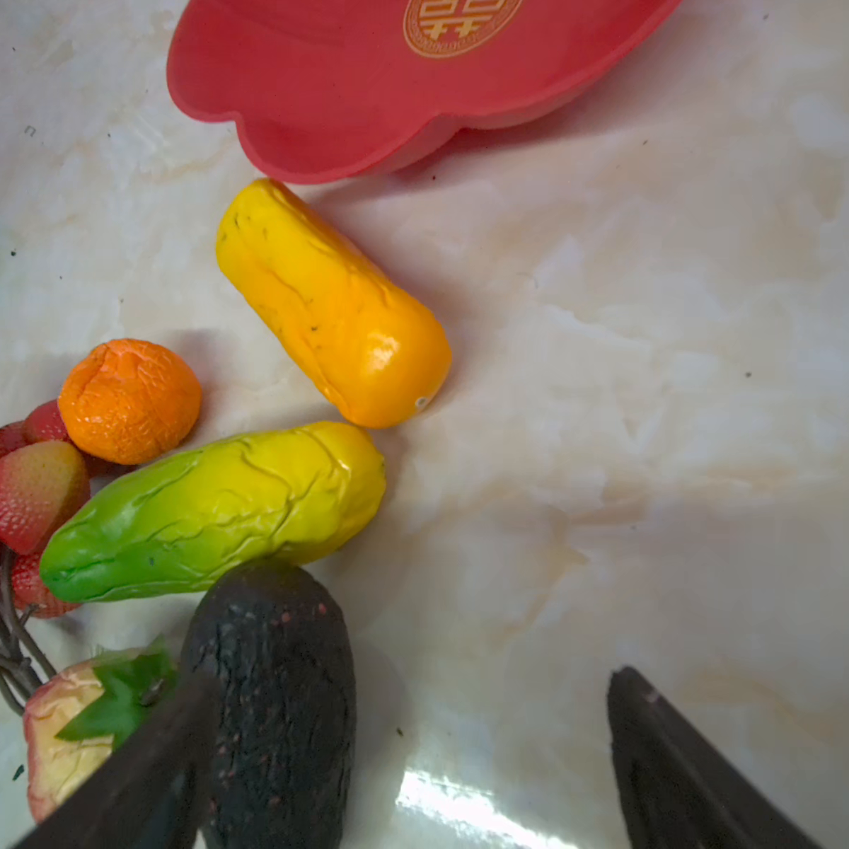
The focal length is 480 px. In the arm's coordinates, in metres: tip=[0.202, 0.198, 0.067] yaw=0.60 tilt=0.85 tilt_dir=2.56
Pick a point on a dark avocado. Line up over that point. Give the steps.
Dark avocado: pixel (268, 638)
Spot straight below the gripper: (482, 654)
Offset right in the image ≈ -0.042 m
Offset up in the image ≈ 0.007 m
Image right, in the arm's axes = (cos(yaw), sin(yaw)) = (cos(0.60), sin(0.60)) = (0.825, 0.565)
Image up, in the arm's axes = (-sin(yaw), cos(yaw)) = (-0.565, 0.825)
Move = offset right * image right + offset up * image up = -0.042 * (0.825, 0.565) + 0.007 * (-0.565, 0.825) = (-0.039, -0.018) m
New position = tip + move = (0.202, 0.198) + (-0.039, -0.018) = (0.163, 0.180) m
Length of the move = sqrt((-0.039)^2 + (-0.018)^2) = 0.043 m
Lined up to begin with (within 0.02 m)? 0.043 >= 0.02, so no
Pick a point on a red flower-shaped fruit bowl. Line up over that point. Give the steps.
Red flower-shaped fruit bowl: pixel (344, 83)
Spot straight below the gripper: (482, 654)
Offset right in the image ≈ -0.052 m
Offset up in the image ≈ 0.236 m
Image right, in the arm's axes = (cos(yaw), sin(yaw)) = (cos(0.60), sin(0.60)) = (0.825, 0.565)
Image up, in the arm's axes = (-sin(yaw), cos(yaw)) = (-0.565, 0.825)
Move = offset right * image right + offset up * image up = -0.052 * (0.825, 0.565) + 0.236 * (-0.565, 0.825) = (-0.176, 0.165) m
New position = tip + move = (0.202, 0.198) + (-0.176, 0.165) = (0.026, 0.363) m
Length of the move = sqrt((-0.176)^2 + 0.165^2) = 0.241 m
Lined up to begin with (within 0.02 m)? 0.241 >= 0.02, so no
